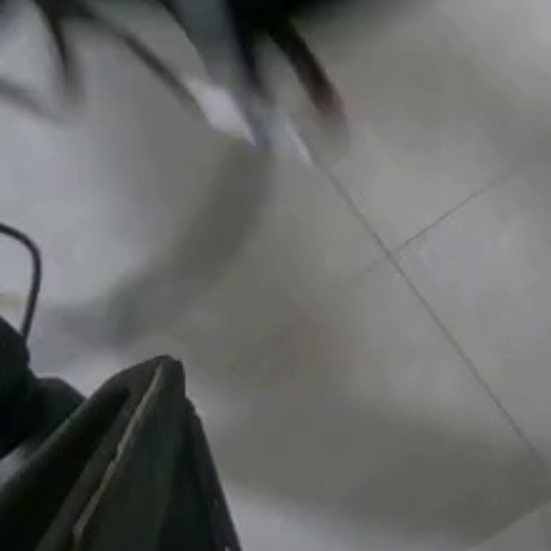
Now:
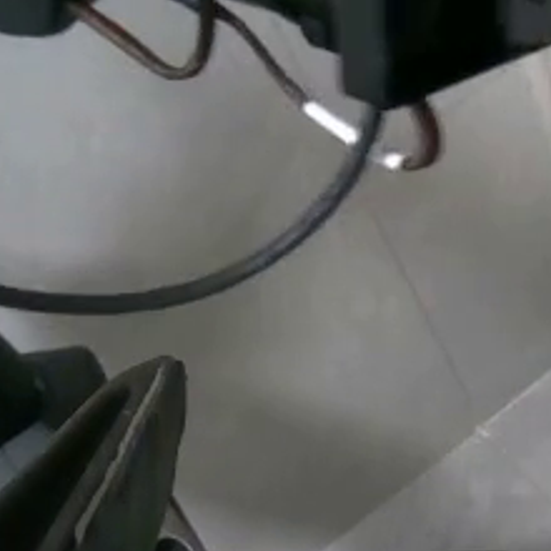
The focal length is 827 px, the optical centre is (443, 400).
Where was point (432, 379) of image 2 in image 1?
[504, 438]
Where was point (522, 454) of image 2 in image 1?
out of view
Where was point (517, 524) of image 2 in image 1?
out of view
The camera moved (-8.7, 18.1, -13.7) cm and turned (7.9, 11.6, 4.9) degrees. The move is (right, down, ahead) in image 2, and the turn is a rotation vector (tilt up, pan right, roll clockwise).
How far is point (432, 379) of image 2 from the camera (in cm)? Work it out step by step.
Same point in image 1: (504, 438)
Lens distortion: small
With the camera's turn undone = (504, 438) rotated by (-7.9, -11.6, -4.9) degrees = (344, 556)
Parallax in y = 556 - 379 = 177 px
Pixels from centre = 556 - 400 = 156 px
Depth = (focal length · move down - pixels from centre · move ahead) / parallax = (827 · 18.1 - 156 · (-13.7)) / 177 = (14968.7 - (-2137.2)) / 177 = 17105.9 / 177 = 96.6 cm
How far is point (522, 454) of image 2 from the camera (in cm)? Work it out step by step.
Same point in image 1: out of view, so can't triangulate
Depth by eye ≈ 97.9 cm
